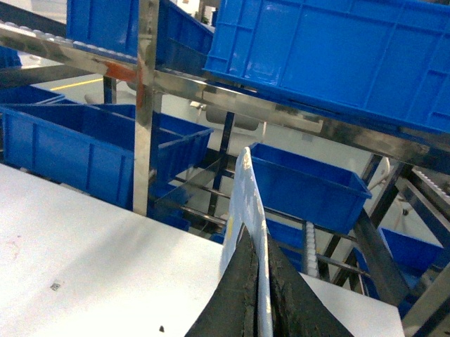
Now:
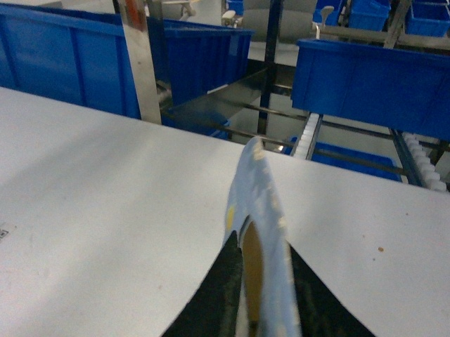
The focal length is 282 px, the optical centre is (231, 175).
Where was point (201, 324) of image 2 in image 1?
on the gripper
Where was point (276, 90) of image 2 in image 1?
[226, 173]
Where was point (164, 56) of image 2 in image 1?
[154, 175]
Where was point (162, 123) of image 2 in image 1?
[147, 214]
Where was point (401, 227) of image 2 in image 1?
hidden
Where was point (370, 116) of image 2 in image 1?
[285, 209]
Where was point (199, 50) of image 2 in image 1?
[172, 152]
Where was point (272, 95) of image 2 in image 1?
[223, 177]
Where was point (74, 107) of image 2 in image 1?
[86, 194]
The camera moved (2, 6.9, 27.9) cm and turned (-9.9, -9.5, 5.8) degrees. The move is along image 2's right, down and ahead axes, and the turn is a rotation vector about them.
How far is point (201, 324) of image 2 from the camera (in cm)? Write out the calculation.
In image 1: it moves with the camera, so can't triangulate
Estimated depth ≈ 6.0 cm
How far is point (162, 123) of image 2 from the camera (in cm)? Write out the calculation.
In image 1: (147, 214)
Lens distortion: small
Corrected for the turn = (147, 214) rotated by (9.9, 9.5, -5.8) degrees = (198, 170)
Parallax in y = 170 - 123 = 47 px
Pixels from centre = 170 - 175 = -5 px
Depth = (focal length × move down - pixels from centre × move ahead) / parallax = (282 × 6.9 - (-5) × 27.9) / 47 = (1945.8 - (-139.5)) / 47 = 2085.3 / 47 = 44.4 cm
